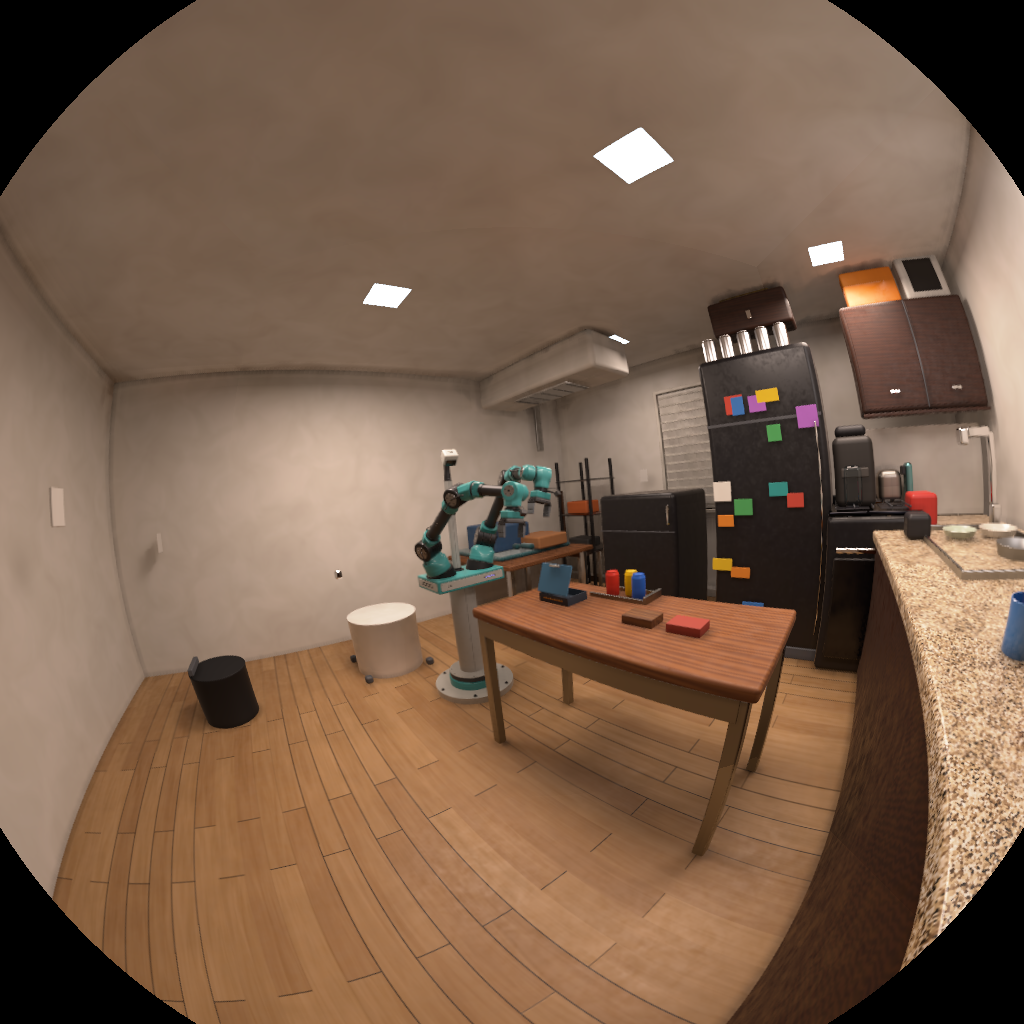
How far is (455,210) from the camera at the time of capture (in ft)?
4.329

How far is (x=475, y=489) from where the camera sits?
1724 mm

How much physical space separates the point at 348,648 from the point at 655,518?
9.836ft

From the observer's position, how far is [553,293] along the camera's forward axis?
2269 mm

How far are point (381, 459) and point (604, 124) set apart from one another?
3.326 meters

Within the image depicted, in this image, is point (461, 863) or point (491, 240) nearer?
point (461, 863)

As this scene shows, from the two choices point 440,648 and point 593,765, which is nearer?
point 593,765

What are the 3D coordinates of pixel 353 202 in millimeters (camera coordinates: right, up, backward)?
(-723, 1411, -1112)

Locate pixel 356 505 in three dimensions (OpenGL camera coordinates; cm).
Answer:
(-152.0, 6.4, -332.3)

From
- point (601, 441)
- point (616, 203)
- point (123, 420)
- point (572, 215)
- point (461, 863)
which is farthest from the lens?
point (601, 441)

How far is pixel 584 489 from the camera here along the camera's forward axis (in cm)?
461.8

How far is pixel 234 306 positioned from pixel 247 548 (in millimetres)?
2043

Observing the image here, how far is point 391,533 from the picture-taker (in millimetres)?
3550

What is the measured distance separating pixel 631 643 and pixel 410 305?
248.0cm

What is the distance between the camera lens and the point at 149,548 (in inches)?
79.34

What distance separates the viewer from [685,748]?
1.354m

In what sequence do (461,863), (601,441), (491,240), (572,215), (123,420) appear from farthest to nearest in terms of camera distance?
(601,441)
(123,420)
(491,240)
(572,215)
(461,863)

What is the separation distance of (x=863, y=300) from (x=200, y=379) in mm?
5325

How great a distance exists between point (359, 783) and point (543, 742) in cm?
95.6

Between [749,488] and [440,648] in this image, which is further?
[440,648]

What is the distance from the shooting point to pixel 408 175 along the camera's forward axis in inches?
40.37

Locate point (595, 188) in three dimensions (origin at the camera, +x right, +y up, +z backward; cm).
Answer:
(39.2, 152.0, -119.2)

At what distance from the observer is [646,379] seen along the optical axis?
3888 mm
